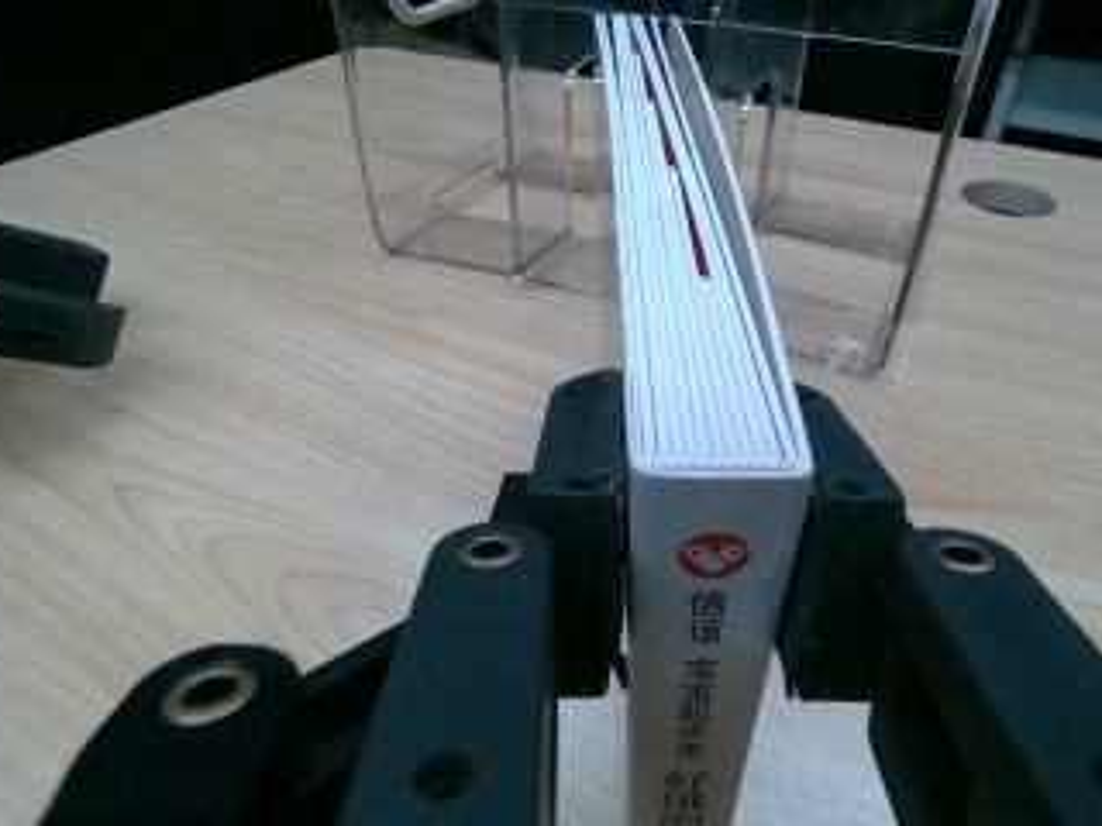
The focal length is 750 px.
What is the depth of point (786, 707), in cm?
18.3
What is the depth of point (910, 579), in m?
0.07
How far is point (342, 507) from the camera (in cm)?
23.5
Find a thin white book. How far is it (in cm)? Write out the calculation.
Position in the image: (711, 411)
Edges: (629, 420), (801, 413)
Span in pixels = sqrt((801 - 629)^2 + (420 - 413)^2) = 172 px
Actual span: about 1.8 cm
Depth = focal length * actual span / span in pixels = 750 * 1.8 / 172 = 7.8 cm
